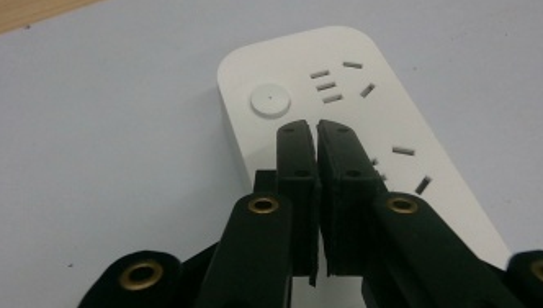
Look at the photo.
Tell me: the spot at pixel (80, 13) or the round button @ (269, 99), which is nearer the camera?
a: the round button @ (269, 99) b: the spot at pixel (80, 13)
a
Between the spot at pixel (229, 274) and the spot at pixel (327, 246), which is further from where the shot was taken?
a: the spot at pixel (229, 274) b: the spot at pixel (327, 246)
b
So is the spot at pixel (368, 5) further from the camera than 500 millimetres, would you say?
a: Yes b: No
b
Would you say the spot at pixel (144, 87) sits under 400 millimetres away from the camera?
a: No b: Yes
b
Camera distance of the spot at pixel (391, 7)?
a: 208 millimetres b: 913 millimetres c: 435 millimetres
a
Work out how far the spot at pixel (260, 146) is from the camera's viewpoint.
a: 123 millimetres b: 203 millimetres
a
